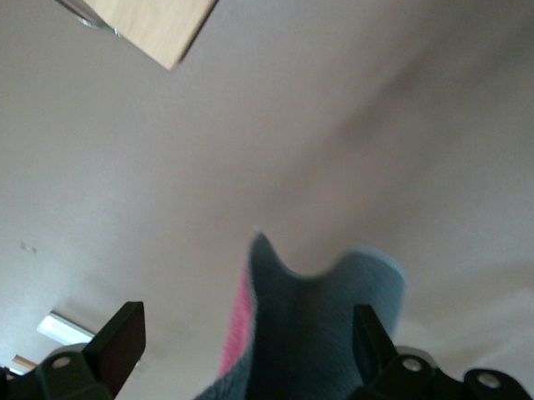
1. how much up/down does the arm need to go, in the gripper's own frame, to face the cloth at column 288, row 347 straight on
down by 19 mm
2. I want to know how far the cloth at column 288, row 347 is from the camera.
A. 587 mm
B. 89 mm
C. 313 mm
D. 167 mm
D
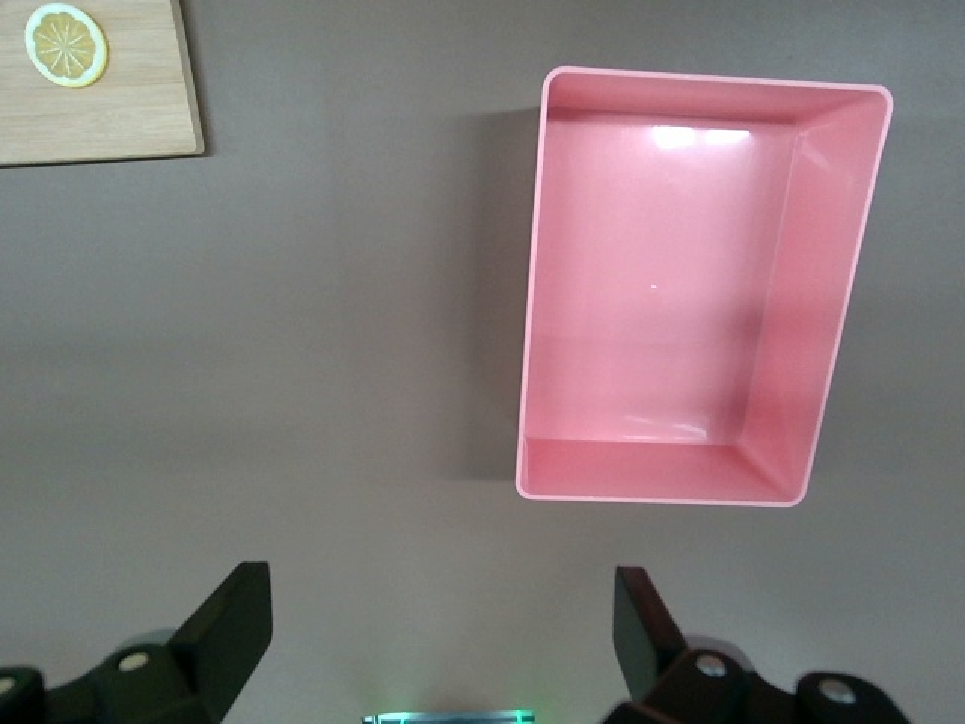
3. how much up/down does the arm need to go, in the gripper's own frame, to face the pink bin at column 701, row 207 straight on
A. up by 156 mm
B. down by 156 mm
A
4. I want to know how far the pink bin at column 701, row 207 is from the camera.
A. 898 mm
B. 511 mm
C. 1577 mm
B
